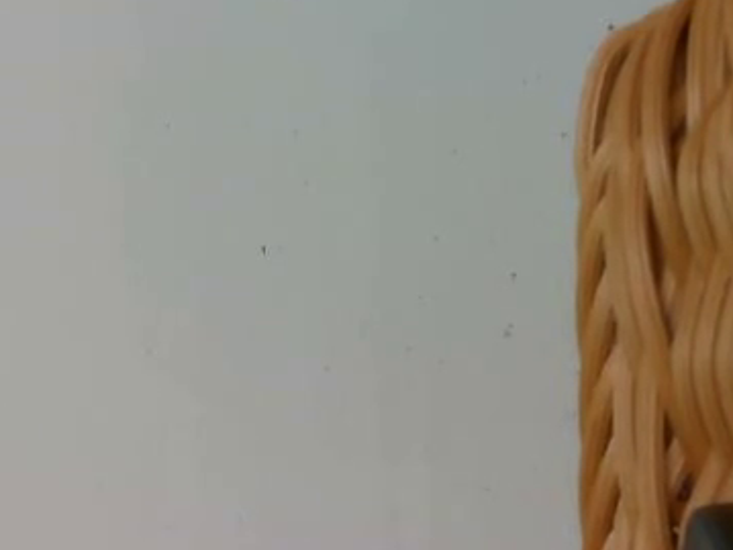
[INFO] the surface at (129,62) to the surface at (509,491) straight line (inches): 4.5
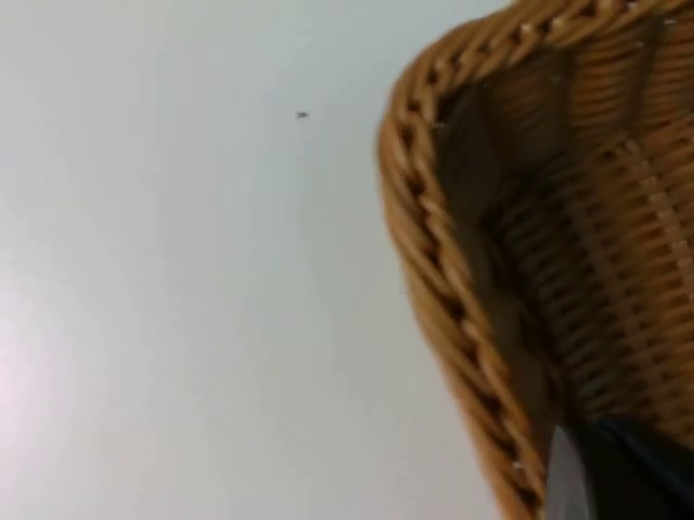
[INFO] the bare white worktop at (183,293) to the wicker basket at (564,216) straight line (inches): 5.3
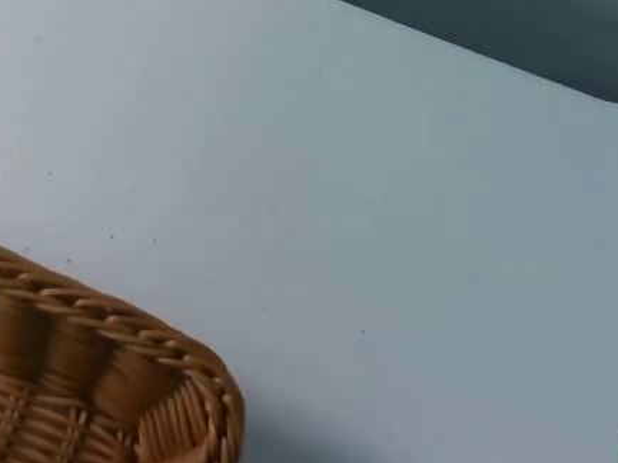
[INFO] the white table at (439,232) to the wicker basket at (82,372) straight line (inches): 7.3
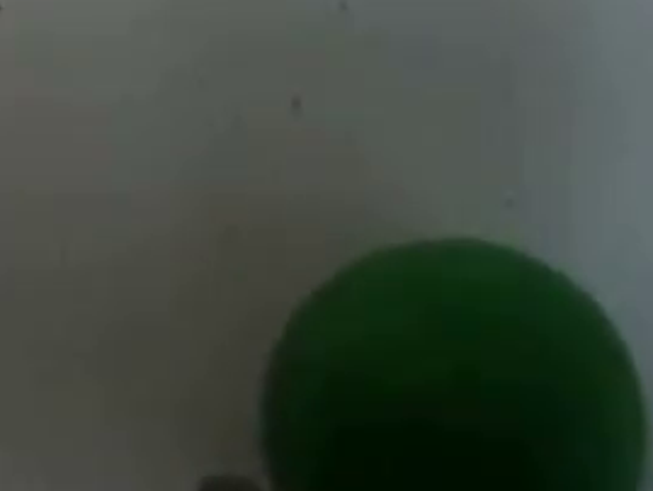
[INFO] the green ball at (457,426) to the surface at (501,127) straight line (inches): 1.9
